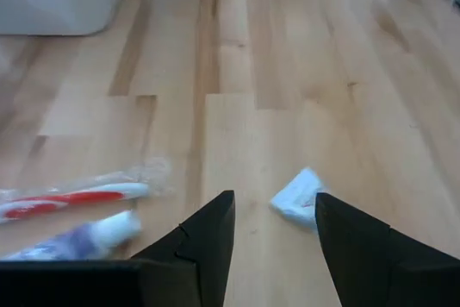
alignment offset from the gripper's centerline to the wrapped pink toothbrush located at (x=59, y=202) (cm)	left: 13.5, then down: 3.5
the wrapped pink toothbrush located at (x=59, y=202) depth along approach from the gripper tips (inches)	2.4
